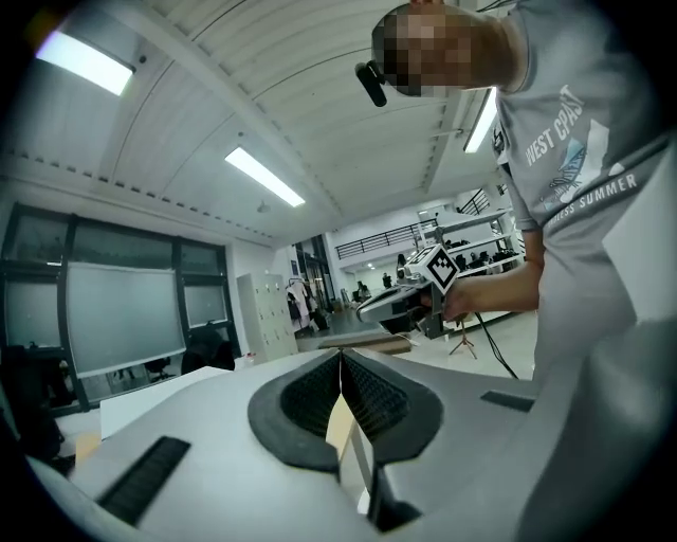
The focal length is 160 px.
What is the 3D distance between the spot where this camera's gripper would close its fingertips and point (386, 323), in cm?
21.0

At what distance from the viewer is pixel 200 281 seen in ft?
7.42

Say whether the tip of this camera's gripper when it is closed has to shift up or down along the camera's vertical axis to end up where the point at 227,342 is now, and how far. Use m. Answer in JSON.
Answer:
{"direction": "down", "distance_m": 0.612}

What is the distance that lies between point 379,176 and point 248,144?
204.4 cm

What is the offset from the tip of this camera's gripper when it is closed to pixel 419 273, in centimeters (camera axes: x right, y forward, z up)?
(13.6, 16.3, 4.8)

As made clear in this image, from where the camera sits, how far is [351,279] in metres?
6.19

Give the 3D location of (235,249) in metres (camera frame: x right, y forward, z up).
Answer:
(-2.079, 2.836, 0.429)

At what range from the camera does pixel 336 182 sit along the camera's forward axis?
245.1cm

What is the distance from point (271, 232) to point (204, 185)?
6.725 feet

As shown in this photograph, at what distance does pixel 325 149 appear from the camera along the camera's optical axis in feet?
5.67

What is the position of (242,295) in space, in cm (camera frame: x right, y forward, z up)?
(-174.3, 259.3, -45.0)

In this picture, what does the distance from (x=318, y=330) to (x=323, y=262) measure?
2335mm

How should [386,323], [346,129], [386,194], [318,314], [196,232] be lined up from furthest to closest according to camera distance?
[318,314], [386,194], [196,232], [346,129], [386,323]

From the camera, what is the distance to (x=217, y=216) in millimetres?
2391

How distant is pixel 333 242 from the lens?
227.07 inches

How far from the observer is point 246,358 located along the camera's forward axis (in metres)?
2.29

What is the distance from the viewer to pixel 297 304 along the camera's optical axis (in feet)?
13.12

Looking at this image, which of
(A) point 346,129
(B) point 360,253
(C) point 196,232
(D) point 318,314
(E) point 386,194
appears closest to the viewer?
(A) point 346,129

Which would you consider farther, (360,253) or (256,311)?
(360,253)

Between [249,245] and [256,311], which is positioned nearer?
[256,311]

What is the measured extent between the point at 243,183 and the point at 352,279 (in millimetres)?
4951

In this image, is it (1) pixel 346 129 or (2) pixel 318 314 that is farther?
(2) pixel 318 314

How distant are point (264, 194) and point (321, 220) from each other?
153.9 cm

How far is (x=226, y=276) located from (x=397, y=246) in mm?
5430

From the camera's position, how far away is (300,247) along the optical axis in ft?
16.58

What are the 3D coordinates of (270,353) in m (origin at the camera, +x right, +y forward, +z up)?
(-1.206, 2.461, -1.425)

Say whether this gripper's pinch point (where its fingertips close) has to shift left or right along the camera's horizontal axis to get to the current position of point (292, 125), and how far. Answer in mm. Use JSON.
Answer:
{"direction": "left", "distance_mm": 501}
